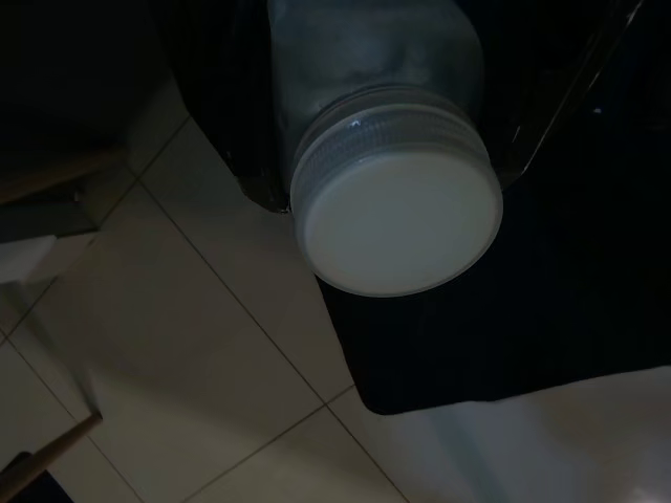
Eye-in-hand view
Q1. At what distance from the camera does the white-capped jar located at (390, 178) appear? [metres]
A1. 0.059 metres

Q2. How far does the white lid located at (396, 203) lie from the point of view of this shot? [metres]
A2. 0.062 metres

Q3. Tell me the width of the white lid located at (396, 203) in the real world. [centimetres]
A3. 3.1 centimetres

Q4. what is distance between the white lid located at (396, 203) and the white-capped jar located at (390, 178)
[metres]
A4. 0.005 metres

